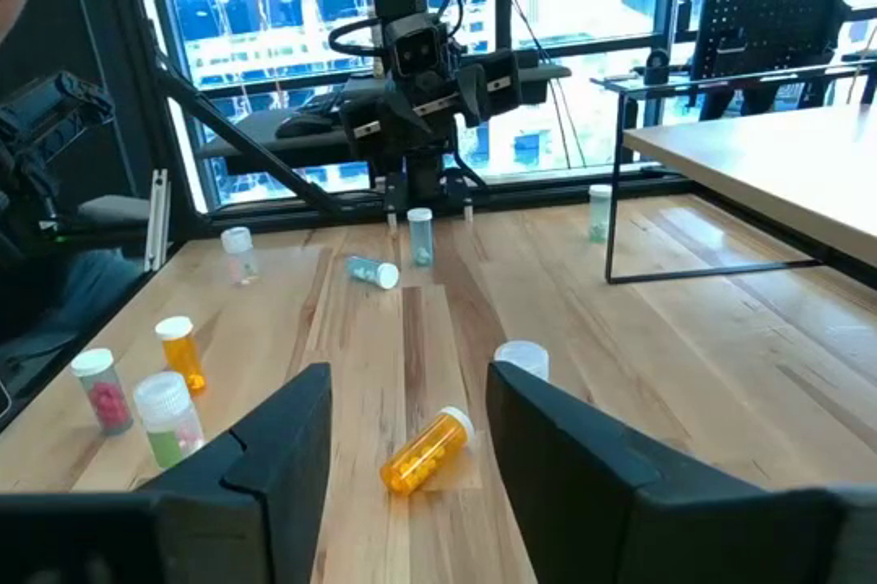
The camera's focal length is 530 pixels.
Before I do anything, I need to know how wide the orange bottle @ 427,453 is.
Answer: 0.02 m.
Now determine: the white cap @ 95,359 or the orange bottle @ 427,453, which is farther from the camera?
Answer: The white cap.
Calculate the distance from the white cap @ 95,359 to the orange bottle @ 427,453.
Answer: 0.24 m.
